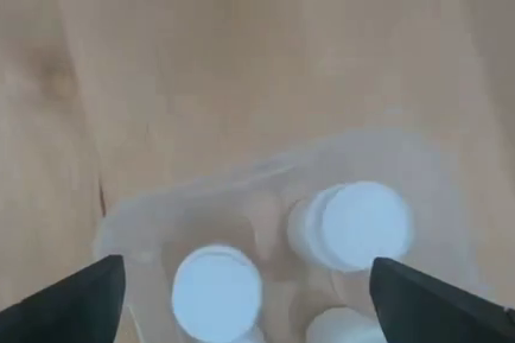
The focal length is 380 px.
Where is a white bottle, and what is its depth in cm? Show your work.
Location: (350, 224)
Opposite edges: (343, 184), (356, 269)
Span in pixels = √((356 - 343)² + (269 - 184)²) = 86 px
Real span ≈ 3.5 cm
Distance from the camera = focal length · real span / span in pixels = 380 · 3.5 / 86 = 15.5 cm
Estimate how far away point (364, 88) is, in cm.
21.9
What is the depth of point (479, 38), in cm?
21.7
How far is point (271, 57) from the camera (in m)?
0.22
